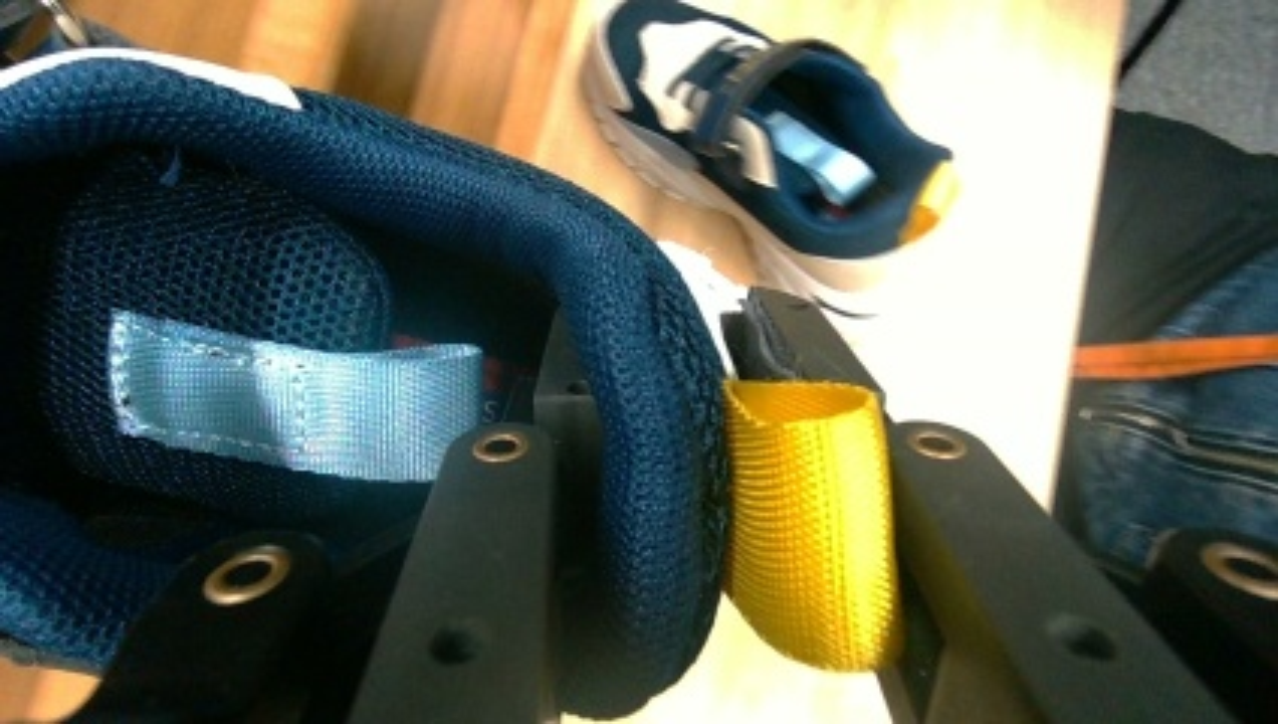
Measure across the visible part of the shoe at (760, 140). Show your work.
Physical span ≈ 9.2 cm
Endpoints: (706, 204), (838, 51)
Span in the image = sqrt((838 - 706)^2 + (204 - 51)^2) = 202 px
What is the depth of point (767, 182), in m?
0.275
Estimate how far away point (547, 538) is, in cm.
6.3
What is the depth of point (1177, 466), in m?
0.344
